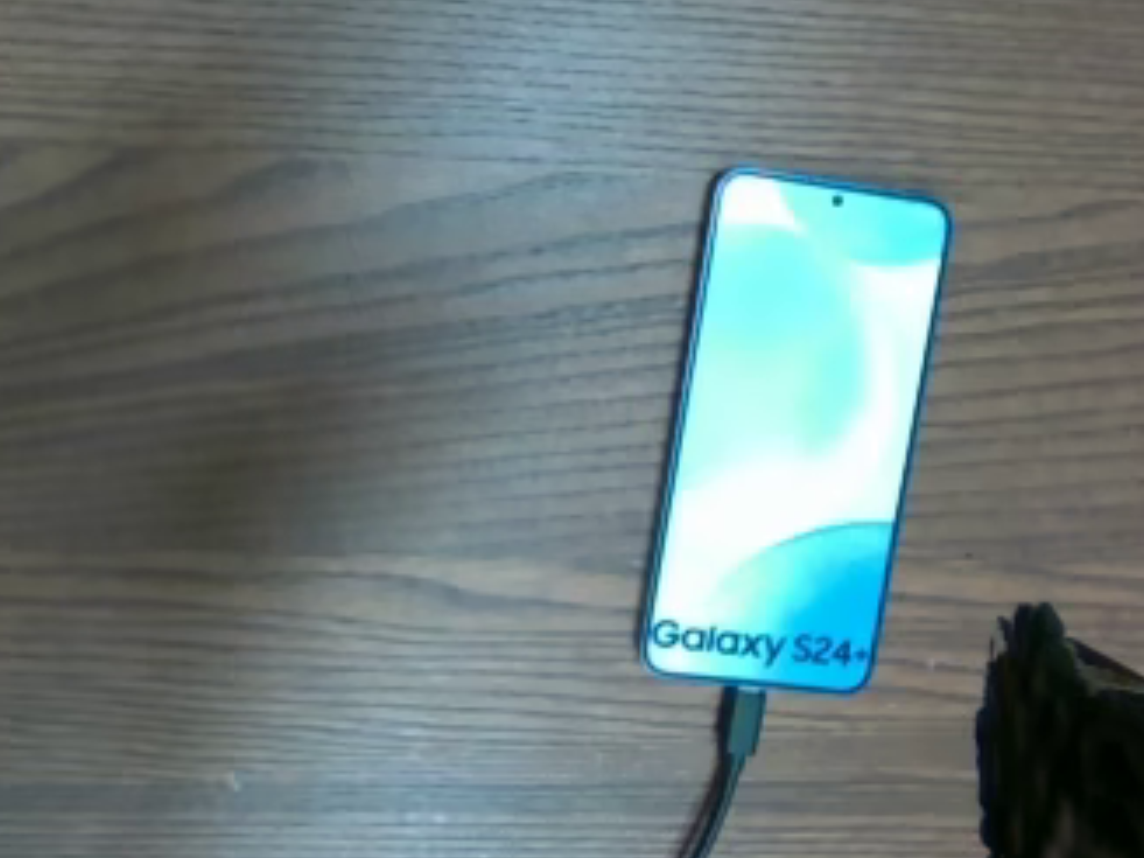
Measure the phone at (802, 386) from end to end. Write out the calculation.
Physical size: about 15.7 cm
Edge pixels: (754, 683), (836, 182)
Apparent size = sqrt((836 - 754)^2 + (683 - 182)^2) = 508 px
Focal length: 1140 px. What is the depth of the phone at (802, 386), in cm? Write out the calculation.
Depth = focal length * physical size / apparent size = 1140 * 15.7 / 508 = 35.2 cm
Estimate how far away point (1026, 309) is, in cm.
36.0
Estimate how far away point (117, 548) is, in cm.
34.0
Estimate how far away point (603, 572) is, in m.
0.35
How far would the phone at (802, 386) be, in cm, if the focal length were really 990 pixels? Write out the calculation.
Depth = focal length * physical size / apparent size = 990 * 15.7 / 508 = 30.6 cm
